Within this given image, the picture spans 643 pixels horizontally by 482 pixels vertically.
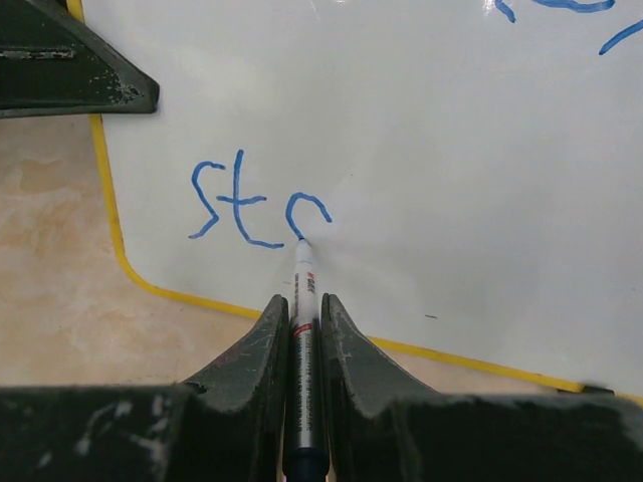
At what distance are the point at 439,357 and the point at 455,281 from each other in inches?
2.02

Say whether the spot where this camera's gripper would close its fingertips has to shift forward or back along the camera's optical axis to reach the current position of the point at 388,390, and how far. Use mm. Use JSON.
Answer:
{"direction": "back", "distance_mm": 76}

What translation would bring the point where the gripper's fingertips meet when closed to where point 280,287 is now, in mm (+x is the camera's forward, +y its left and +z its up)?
(86, 18, -4)

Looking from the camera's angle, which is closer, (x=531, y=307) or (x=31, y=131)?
(x=531, y=307)

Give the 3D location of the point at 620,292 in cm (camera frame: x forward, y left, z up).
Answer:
(19.3, -13.5, -2.3)

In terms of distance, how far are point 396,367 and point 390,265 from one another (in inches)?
5.02

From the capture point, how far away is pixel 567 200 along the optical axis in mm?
178

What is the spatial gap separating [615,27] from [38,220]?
0.333m

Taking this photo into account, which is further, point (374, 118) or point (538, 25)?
point (374, 118)

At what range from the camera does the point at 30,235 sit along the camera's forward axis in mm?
289

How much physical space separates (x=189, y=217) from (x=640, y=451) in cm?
21.5

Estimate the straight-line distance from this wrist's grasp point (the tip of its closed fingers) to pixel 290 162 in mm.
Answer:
75

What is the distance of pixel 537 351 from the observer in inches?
8.63

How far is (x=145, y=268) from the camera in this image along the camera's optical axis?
0.814 ft

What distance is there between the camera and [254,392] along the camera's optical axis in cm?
7.0

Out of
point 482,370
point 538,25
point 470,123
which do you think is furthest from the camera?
point 482,370

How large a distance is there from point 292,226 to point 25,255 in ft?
0.642

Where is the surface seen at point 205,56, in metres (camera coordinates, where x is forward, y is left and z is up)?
(0.179, 0.048, 0.076)

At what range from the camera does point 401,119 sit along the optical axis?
0.177 metres

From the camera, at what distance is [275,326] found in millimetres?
110

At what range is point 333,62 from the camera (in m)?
0.170

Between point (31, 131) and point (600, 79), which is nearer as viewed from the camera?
point (600, 79)

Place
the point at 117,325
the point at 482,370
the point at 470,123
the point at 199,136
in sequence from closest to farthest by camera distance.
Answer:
1. the point at 470,123
2. the point at 199,136
3. the point at 482,370
4. the point at 117,325

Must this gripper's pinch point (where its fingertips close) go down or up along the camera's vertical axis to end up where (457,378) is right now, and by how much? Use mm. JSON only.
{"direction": "down", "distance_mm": 56}

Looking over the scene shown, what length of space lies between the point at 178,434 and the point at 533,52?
0.555ft

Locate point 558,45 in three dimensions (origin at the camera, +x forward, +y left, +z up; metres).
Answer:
(0.151, -0.083, 0.069)

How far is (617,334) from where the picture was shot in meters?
0.204
